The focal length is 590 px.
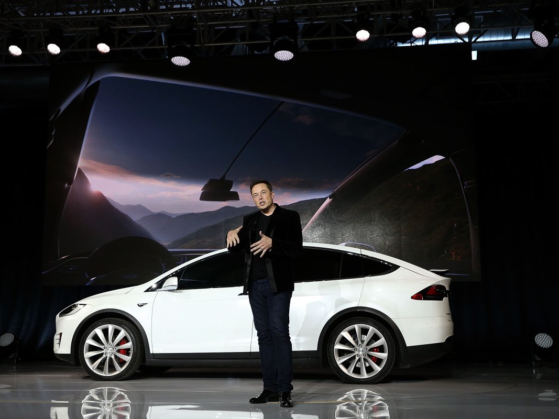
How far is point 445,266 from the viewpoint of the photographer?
26.7 feet

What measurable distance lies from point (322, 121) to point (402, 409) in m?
5.25

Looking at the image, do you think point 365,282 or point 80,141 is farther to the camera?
point 80,141

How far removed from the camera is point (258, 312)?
460 centimetres

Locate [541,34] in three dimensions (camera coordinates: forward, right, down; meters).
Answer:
(7.52, 3.30, -2.20)

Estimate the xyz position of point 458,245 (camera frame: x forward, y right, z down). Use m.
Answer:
(8.18, 2.46, 0.49)

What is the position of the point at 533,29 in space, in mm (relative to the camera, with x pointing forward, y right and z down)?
(8570, 3633, -2587)

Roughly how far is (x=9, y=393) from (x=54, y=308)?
5.02m

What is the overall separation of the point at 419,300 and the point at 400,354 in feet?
1.81

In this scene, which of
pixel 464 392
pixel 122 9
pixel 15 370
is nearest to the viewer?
pixel 464 392

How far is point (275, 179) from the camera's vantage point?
8688 mm

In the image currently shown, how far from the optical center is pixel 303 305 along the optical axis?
5.98 metres

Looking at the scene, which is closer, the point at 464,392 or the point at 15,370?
the point at 464,392

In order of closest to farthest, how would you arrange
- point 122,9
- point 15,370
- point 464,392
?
point 464,392
point 15,370
point 122,9

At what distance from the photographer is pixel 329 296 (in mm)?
5965

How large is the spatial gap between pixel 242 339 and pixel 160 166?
3.76 m

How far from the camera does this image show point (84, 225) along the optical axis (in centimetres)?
878

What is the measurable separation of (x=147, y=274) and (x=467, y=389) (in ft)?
15.9

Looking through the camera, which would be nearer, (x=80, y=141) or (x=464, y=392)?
(x=464, y=392)

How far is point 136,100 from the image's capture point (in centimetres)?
912

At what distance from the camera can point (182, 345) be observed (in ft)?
20.0

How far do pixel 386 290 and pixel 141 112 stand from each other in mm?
5040

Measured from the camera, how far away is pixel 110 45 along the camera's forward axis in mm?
8692
